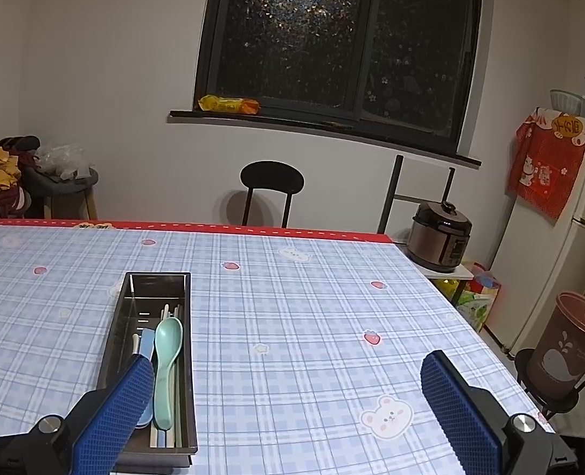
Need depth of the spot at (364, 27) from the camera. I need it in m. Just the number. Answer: 1.35
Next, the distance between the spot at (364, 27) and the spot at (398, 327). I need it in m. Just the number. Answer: 1.46
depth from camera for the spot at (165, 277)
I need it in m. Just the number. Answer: 0.45
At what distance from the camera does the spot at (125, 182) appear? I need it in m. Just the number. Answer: 1.31
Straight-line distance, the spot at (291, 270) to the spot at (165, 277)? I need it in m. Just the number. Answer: 0.23
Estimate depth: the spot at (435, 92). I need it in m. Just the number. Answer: 1.57
